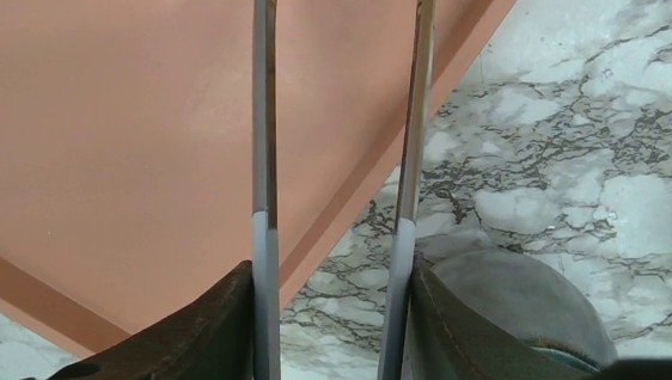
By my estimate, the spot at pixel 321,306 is 266 mm from the camera.
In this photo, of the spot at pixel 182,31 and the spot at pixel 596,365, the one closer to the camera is the spot at pixel 596,365.
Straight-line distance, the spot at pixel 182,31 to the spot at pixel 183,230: 90 mm.
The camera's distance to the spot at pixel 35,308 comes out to 248 mm.
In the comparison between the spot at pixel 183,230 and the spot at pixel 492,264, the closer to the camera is the spot at pixel 492,264.
